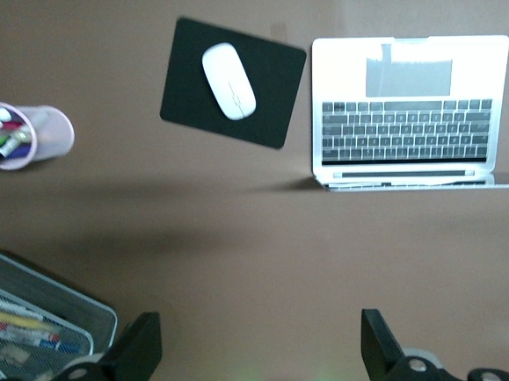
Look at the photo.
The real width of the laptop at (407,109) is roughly 301 millimeters.
